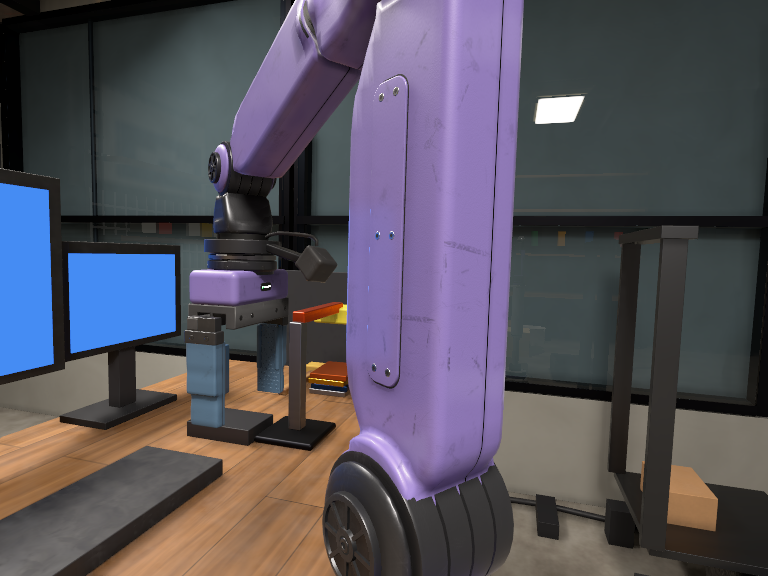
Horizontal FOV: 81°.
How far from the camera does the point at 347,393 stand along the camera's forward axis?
1510mm

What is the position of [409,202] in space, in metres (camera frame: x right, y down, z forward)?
(0.011, -0.038, 0.199)

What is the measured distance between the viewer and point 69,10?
3044 millimetres

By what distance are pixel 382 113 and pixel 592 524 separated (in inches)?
97.80

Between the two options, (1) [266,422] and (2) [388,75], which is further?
(1) [266,422]

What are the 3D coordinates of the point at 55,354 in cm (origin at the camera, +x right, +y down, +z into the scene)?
(-75.1, 15.2, 102.6)

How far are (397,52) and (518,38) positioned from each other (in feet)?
0.18

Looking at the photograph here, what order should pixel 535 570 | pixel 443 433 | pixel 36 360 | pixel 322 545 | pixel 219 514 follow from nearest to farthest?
pixel 443 433
pixel 322 545
pixel 219 514
pixel 36 360
pixel 535 570

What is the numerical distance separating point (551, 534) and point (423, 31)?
231.8 cm

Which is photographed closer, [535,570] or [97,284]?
[97,284]

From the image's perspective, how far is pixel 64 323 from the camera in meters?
1.11

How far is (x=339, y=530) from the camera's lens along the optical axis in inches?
8.46

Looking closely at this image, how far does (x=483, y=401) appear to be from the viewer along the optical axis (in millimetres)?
206

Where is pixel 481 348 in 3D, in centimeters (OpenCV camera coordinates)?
(4.4, 2.7, 20.3)

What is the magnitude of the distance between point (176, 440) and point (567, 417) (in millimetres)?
1906

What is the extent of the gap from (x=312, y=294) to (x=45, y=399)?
2789mm

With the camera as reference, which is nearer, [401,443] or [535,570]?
[401,443]

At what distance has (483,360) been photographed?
0.670ft

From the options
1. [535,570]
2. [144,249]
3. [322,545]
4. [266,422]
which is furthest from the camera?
[535,570]

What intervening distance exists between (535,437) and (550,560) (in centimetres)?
60.8

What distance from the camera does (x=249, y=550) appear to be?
2.353 ft

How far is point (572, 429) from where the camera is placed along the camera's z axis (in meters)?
2.31

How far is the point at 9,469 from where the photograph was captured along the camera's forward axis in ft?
3.14
